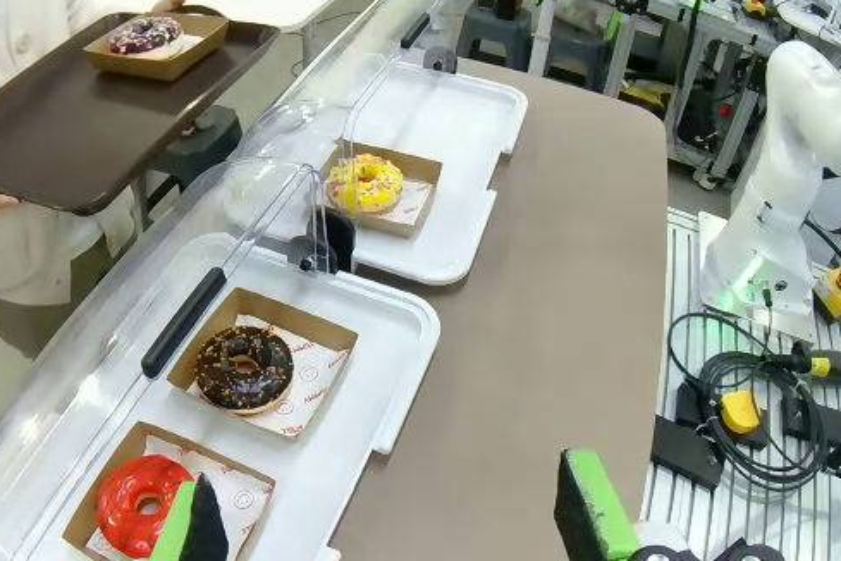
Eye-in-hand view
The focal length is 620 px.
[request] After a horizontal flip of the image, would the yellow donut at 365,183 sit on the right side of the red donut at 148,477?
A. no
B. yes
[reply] A. no
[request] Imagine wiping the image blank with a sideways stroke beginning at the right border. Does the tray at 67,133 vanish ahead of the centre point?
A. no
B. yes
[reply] A. no
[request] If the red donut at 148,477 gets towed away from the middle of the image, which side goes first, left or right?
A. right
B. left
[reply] B. left
